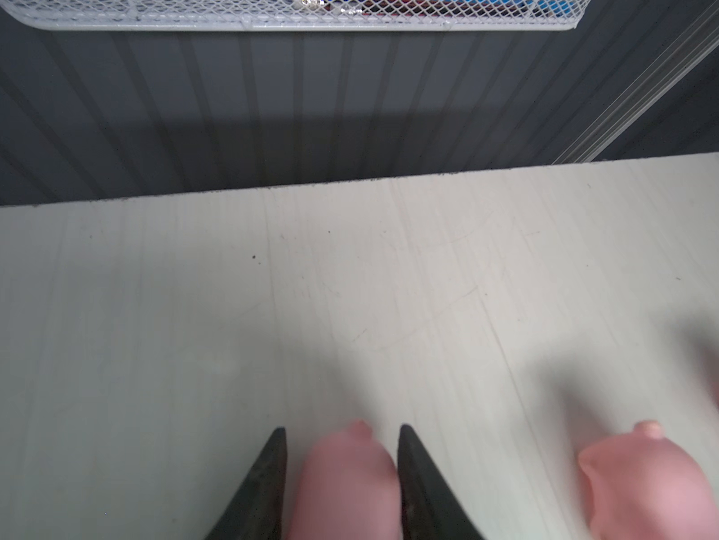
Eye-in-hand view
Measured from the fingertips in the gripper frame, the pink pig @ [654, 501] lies 9.2 cm to the right, 0.8 cm down and 1.2 cm back.
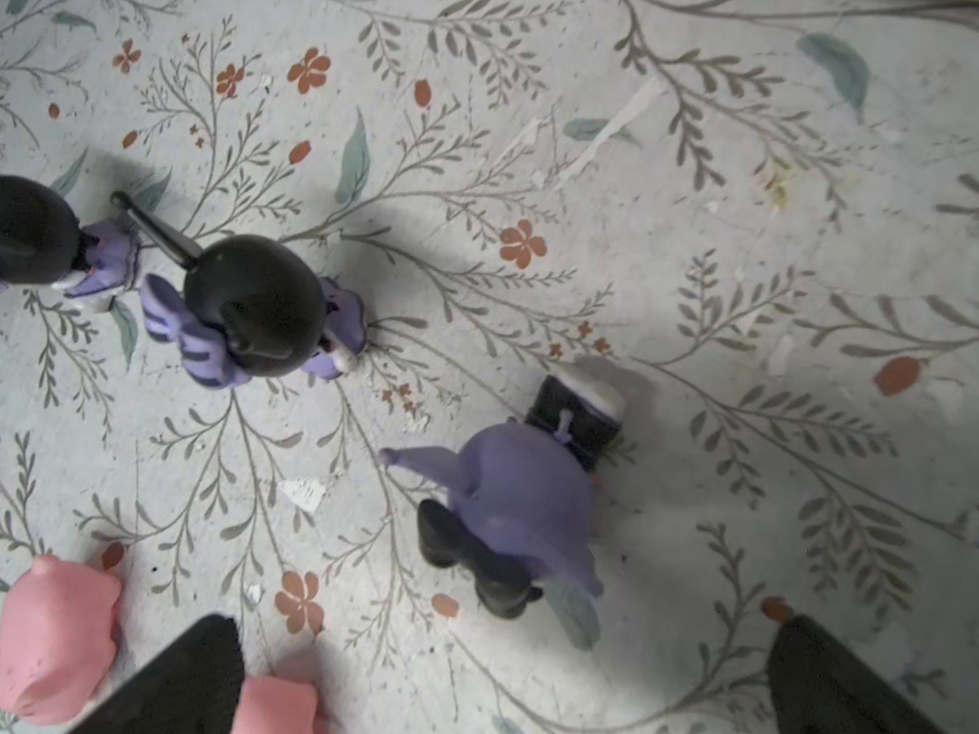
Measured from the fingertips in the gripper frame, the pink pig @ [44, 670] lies 13.8 cm to the left, 7.6 cm down and 4.8 cm forward.
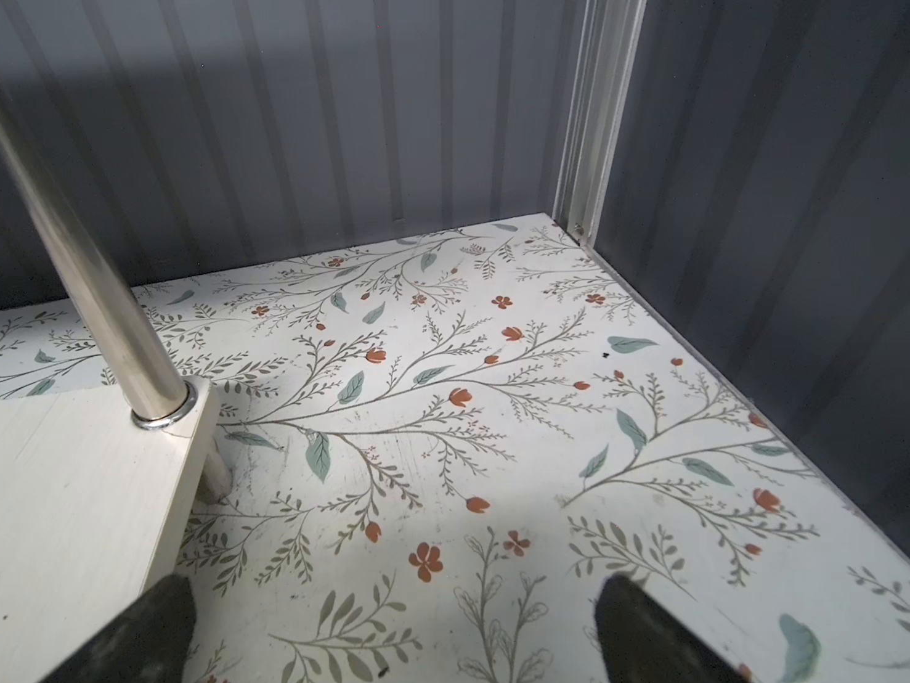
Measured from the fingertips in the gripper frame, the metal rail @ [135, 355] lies 10.8 cm to the left, 0.9 cm up and 9.9 cm forward.
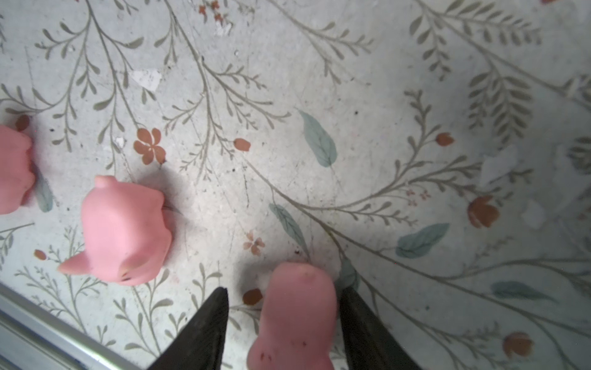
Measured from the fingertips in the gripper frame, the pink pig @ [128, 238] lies 6.4 cm to the left, 2.8 cm up and 0.7 cm forward.
